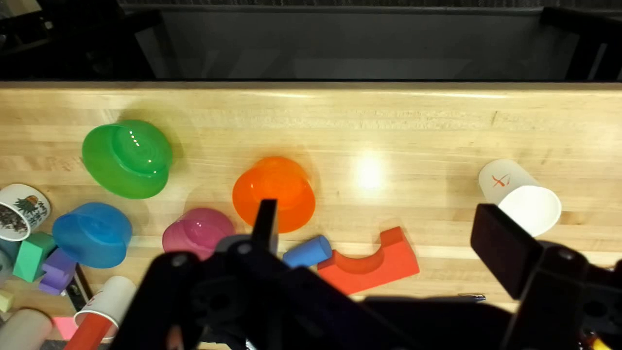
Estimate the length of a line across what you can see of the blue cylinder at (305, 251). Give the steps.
True span ~ 3.7 cm
Edge pixels: (302, 243), (312, 265)
Span in pixels = sqrt((312 - 302)**2 + (265 - 243)**2) = 24 px
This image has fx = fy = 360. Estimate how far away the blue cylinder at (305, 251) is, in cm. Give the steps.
Depth = focal length * true span / span in pixels = 360 * 3.7 / 24 = 55.5 cm
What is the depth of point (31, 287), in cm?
70.6
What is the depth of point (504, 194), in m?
0.431
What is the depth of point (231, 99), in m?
0.477
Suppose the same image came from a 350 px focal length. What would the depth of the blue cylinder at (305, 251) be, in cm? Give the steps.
Depth = focal length * true span / span in pixels = 350 * 3.7 / 24 = 54.0 cm
